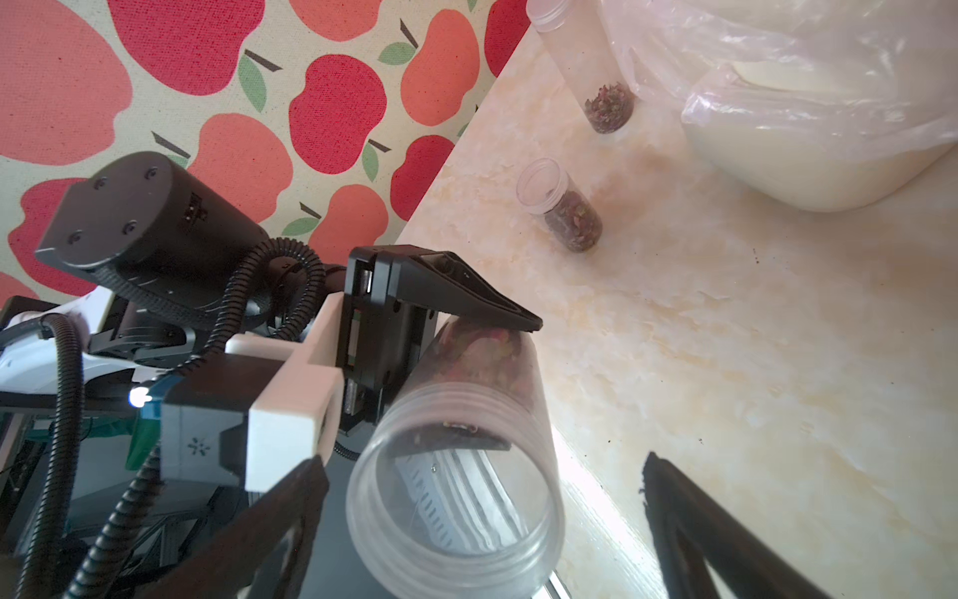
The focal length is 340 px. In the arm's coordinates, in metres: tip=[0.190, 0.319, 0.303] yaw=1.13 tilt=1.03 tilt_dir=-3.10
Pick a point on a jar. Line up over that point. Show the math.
Jar: pixel (466, 415)
Where the gripper would land: (499, 478)
Offset right in the image ~ -0.002 m
Offset up in the image ~ 0.016 m
Image right, in the arm's axes = (cos(yaw), sin(yaw)) = (cos(1.13), sin(1.13)) = (0.427, 0.904)
Image up, in the arm's axes = (-sin(yaw), cos(yaw)) = (-0.904, 0.427)
Move = offset right * image right + offset up * image up = -0.002 * (0.427, 0.904) + 0.016 * (-0.904, 0.427) = (-0.015, 0.005) m
Goal = tip + move = (0.190, 0.319) + (-0.015, 0.005) = (0.175, 0.324) m
Length of the move = sqrt((-0.015)**2 + 0.005**2) = 0.016 m
Lined up before moving (within 0.02 m)? 0.016 < 0.02, so yes
